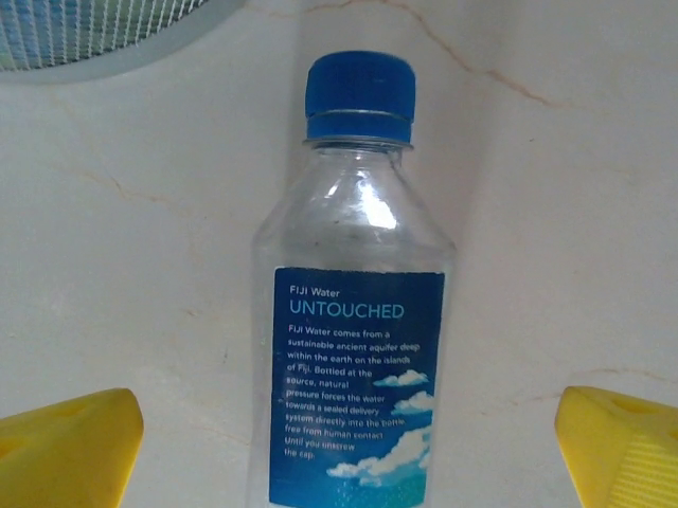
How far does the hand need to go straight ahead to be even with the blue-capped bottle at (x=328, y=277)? Still 2cm.
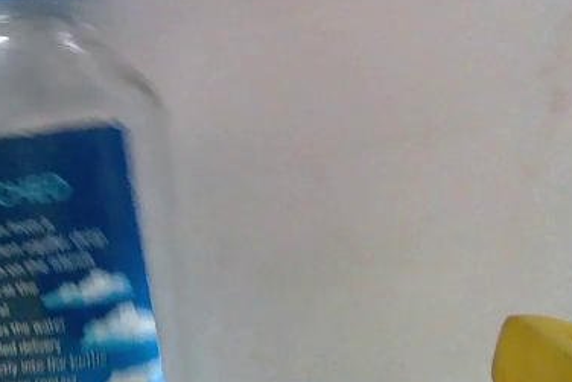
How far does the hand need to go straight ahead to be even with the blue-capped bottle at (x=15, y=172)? Still 2cm.
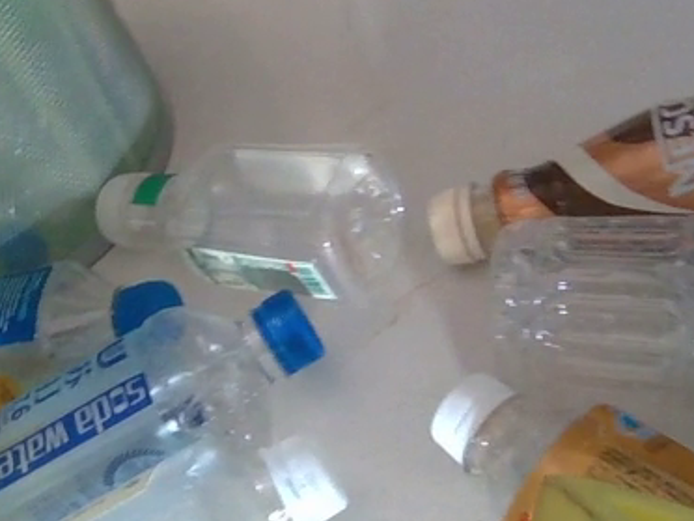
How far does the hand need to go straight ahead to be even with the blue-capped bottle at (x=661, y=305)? Still 12cm.
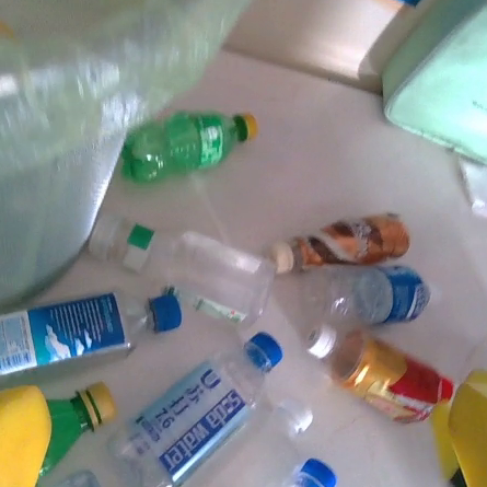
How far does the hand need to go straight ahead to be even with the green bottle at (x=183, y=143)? Still 36cm.
